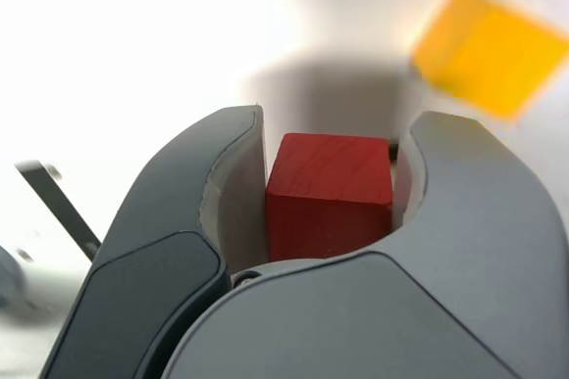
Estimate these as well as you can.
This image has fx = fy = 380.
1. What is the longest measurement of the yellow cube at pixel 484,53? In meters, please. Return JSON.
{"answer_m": 0.05}
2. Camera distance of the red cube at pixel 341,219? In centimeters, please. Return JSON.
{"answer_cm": 12}
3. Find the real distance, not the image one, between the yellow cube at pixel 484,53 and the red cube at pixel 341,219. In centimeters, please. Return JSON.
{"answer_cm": 9}
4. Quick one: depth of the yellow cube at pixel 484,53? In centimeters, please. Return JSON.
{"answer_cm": 15}
